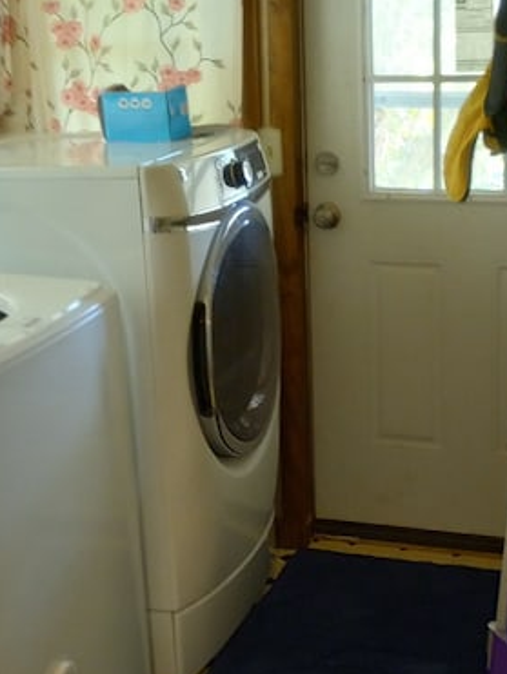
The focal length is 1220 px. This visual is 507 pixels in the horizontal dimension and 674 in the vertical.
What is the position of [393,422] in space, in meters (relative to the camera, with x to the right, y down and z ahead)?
(0.38, 0.23, 3.26)

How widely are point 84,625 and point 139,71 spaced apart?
1.49m

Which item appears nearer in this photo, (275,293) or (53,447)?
(53,447)

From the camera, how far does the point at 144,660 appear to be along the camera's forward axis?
8.49 feet

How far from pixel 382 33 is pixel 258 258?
0.70m

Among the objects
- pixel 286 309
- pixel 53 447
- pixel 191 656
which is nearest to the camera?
pixel 53 447

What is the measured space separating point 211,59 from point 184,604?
52.8 inches

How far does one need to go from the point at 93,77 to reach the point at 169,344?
100 centimetres

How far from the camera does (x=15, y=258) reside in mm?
2508

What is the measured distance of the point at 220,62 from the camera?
305 centimetres

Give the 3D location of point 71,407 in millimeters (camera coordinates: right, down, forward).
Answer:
(-318, 123, 2167)

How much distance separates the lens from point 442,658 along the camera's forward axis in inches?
108

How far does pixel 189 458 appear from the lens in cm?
256

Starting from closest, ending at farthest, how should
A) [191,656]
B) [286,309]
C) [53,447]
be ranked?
[53,447] → [191,656] → [286,309]

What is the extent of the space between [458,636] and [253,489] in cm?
58

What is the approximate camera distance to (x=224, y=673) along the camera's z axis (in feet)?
8.89

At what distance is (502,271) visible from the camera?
3055 millimetres

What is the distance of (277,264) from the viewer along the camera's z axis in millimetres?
3093

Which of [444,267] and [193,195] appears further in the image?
[444,267]

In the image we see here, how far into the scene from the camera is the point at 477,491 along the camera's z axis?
10.6 feet

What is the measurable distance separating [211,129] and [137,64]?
39 centimetres

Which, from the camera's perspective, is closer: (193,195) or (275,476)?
(193,195)

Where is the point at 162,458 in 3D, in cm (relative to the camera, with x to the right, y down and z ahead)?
(-18, 25, 250)
